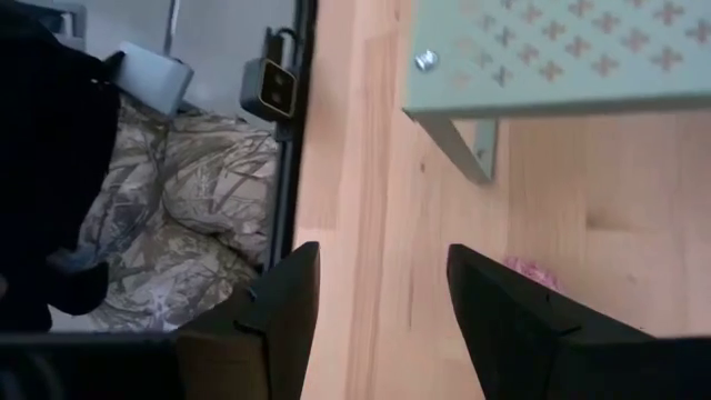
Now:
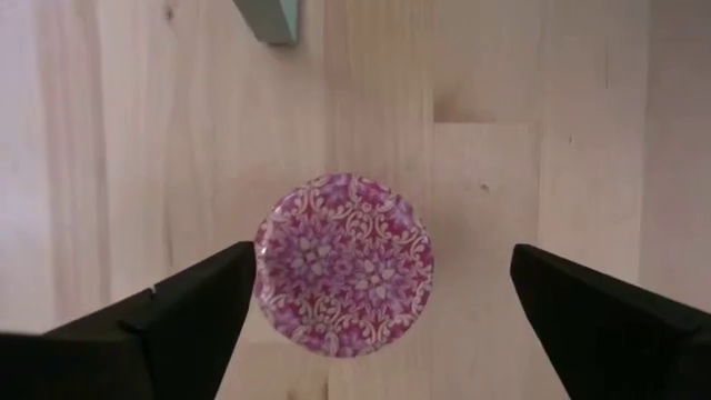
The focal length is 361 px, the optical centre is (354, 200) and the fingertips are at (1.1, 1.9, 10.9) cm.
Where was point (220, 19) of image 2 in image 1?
[449, 170]
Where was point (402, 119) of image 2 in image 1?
[562, 227]
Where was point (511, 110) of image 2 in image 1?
[653, 223]
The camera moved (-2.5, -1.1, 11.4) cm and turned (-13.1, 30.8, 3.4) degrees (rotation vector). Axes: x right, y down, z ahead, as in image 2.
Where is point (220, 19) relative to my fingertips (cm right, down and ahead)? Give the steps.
Same point in image 1: (449, 170)
Lens distortion: small
Without the rotation = (449, 170) rotated by (13.1, -30.8, -3.4) degrees = (244, 81)
Shift in y = 81 - 19 = 62 px
Pixels from centre = 81 - 200 = -119 px
Depth = (focal length · move down - pixels from centre · move ahead) / shift = (361 · (-1.1) - (-119) · 11.4) / 62 = (-397.1 - (-1356.6)) / 62 = 959.5 / 62 = 15.5 cm
Right of the camera = (x - centre x) · depth / focal length = (220 - 354) · 15.5 / 361 = -5.8 cm
Down from the camera = (y - centre y) · depth / focal length = (19 - 200) · 15.5 / 361 = -7.8 cm
From the fingertips = (right, down, depth) - fingertips = (-5.8, -7.8, 15.5) - (1.1, 1.9, 10.9) = (-6.9, -9.7, 4.6) cm
If I closed now, would that point be between the fingertips? no
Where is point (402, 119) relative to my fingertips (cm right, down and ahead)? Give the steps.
Same point in image 1: (562, 227)
Lens distortion: small
Without the rotation = (562, 227) rotated by (13.1, -30.8, -3.4) degrees = (348, 139)
Shift in x = 348 - 402 = -54 px
Pixels from centre = 348 - 354 = -6 px
Depth = (focal length · move right - pixels from centre · move ahead) / shift = (361 · (-2.5) - (-6) · 11.4) / (-54) = (-902.5 - (-68.4)) / (-54) = -834.1 / (-54) = 15.4 cm
Right of the camera = (x - centre x) · depth / focal length = (402 - 354) · 15.4 / 361 = 2.0 cm
Down from the camera = (y - centre y) · depth / focal length = (119 - 200) · 15.4 / 361 = -3.5 cm
From the fingertips = (right, down, depth) - fingertips = (2.0, -3.5, 15.4) - (1.1, 1.9, 10.9) = (0.9, -5.4, 4.5) cm
If I closed now, would that point be between the fingertips? no
